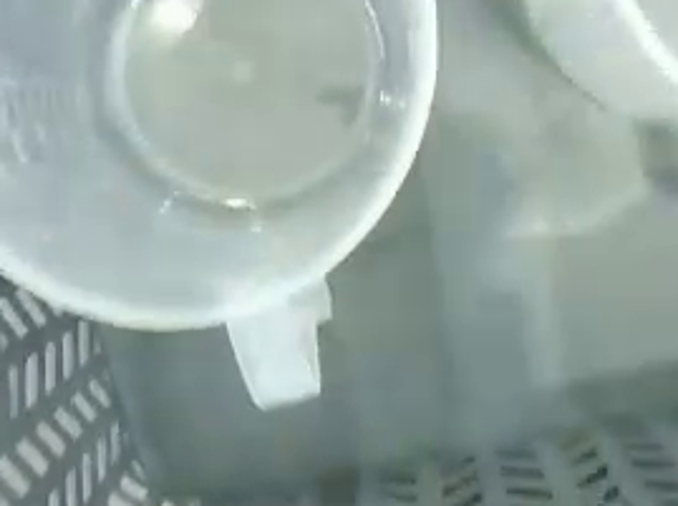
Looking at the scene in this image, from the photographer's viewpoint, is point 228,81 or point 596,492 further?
point 228,81

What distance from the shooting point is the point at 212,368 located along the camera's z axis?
0.896 ft

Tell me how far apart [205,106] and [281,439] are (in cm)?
10.2

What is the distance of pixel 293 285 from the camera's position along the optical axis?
151 millimetres

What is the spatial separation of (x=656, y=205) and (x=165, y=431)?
164 mm

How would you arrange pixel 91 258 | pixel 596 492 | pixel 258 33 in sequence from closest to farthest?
1. pixel 91 258
2. pixel 596 492
3. pixel 258 33

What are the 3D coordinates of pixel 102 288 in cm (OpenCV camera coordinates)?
(-4.2, 0.6, 15.9)

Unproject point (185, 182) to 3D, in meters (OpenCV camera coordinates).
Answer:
(-0.044, -0.021, 0.265)

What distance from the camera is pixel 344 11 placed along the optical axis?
256mm

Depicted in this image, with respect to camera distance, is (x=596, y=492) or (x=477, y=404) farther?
(x=477, y=404)

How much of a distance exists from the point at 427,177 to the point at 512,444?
8.4 centimetres

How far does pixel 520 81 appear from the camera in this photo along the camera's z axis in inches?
10.10

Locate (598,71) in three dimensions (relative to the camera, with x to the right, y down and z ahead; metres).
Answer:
(0.063, -0.045, 0.215)

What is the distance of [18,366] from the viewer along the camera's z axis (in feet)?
0.716

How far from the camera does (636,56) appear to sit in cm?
16.0

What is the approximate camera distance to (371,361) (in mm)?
270

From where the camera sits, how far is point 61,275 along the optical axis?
6.18 inches

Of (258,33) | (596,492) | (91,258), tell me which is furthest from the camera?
(258,33)

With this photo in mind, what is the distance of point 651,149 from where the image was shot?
257 millimetres

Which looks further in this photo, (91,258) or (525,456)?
(525,456)

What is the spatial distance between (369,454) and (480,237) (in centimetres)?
7.3

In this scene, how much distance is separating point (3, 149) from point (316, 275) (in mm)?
76

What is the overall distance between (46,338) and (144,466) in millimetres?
62
